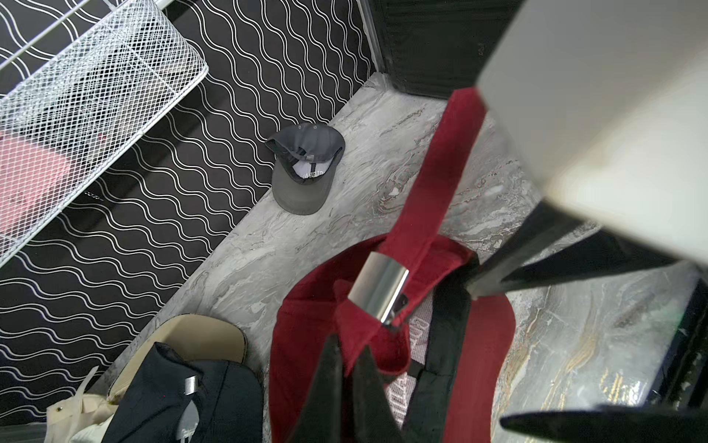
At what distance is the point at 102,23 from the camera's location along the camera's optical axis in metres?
0.290

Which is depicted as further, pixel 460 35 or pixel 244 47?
pixel 244 47

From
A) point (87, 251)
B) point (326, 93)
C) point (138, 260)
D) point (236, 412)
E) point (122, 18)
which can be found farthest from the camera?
point (326, 93)

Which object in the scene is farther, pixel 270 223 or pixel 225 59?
pixel 270 223

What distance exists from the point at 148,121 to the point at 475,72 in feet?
1.834

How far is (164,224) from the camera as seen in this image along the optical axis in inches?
21.71

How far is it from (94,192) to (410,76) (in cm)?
67.8

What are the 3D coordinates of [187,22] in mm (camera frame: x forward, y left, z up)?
(436, 284, 308)

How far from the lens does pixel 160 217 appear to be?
1.766 ft

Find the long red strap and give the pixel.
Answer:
[436, 169]

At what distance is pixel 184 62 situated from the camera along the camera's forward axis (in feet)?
1.152

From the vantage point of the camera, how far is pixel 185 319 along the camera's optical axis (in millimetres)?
459

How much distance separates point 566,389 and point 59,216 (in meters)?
0.801

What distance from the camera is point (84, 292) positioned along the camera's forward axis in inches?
20.03

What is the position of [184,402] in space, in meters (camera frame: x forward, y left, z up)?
(0.359, 0.238, -0.262)

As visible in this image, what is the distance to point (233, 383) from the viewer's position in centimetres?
38.4

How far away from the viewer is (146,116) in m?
0.346

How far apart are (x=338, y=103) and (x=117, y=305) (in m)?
0.719
